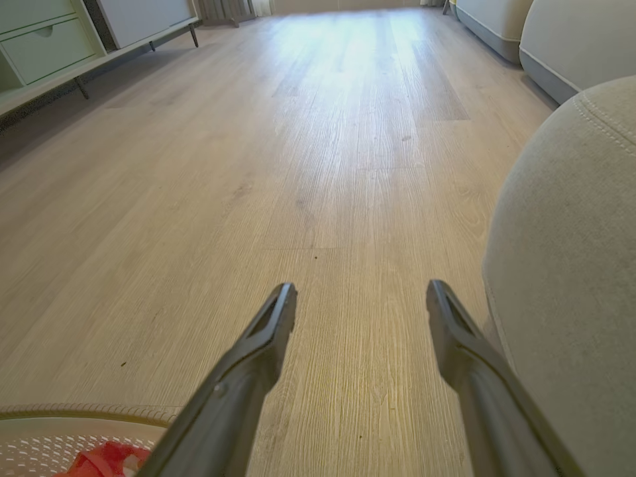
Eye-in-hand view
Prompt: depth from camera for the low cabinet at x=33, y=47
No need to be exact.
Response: about 1209 millimetres

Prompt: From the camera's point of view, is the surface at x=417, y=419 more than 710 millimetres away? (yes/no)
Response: no

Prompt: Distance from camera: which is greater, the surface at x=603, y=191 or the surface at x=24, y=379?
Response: the surface at x=24, y=379

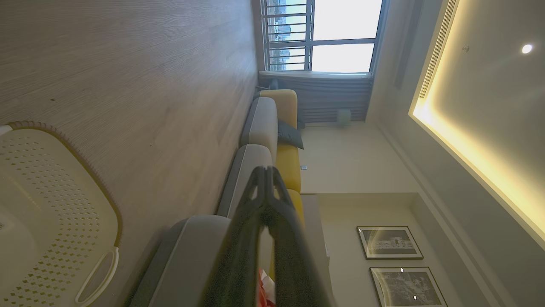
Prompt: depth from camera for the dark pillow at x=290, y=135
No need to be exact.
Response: about 3115 millimetres

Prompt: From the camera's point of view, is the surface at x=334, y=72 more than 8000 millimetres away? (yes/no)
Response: no

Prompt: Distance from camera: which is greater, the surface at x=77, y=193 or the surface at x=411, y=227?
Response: the surface at x=411, y=227

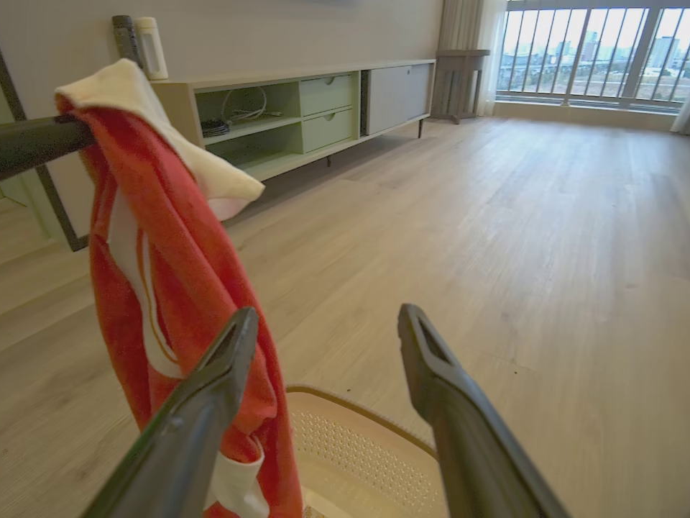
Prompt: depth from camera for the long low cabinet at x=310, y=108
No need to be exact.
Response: about 1564 millimetres

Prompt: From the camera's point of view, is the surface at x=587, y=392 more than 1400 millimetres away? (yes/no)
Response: no

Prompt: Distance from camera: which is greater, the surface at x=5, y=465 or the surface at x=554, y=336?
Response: the surface at x=554, y=336

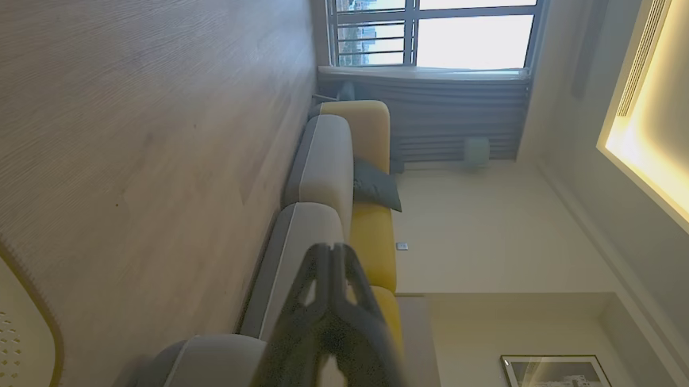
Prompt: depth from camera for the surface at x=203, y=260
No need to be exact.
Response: about 1172 millimetres

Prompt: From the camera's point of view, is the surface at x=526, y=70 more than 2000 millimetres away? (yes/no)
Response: yes

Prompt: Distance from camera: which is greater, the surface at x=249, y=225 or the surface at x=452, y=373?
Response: the surface at x=452, y=373

